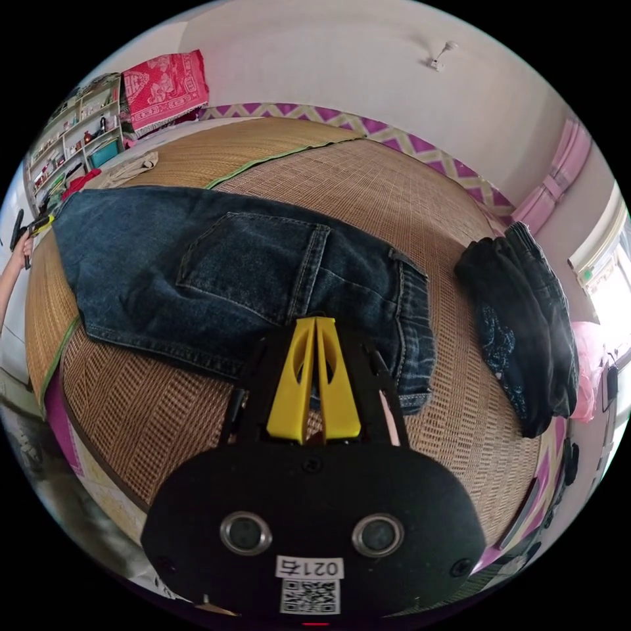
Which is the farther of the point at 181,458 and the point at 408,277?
the point at 408,277

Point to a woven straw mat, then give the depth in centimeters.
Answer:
(368, 190), 47.9 centimeters

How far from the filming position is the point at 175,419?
0.520ft

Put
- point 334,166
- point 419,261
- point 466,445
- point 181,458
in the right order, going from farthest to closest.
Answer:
point 334,166
point 419,261
point 466,445
point 181,458

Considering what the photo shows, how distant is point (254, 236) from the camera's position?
225 mm

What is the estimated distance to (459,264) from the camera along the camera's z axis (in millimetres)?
351

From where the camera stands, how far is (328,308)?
0.212 m

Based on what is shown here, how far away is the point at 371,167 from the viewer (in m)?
0.641

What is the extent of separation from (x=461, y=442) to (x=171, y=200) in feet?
2.248

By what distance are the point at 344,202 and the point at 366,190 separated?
0.153 meters

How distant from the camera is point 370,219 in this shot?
38.4 centimetres

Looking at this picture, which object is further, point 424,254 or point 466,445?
point 424,254

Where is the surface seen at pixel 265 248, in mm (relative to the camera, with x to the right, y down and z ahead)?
(-67, -93, 219)

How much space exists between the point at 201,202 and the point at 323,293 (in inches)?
12.50

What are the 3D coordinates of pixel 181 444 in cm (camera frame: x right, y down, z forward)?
(-15.2, 13.4, 14.7)

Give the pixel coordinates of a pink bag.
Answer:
(585, 374)

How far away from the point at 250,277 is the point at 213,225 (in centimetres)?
14.0

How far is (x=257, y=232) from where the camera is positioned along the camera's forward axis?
0.761 feet

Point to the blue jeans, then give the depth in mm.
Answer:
(250, 269), 208 mm

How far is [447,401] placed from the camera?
0.223 metres
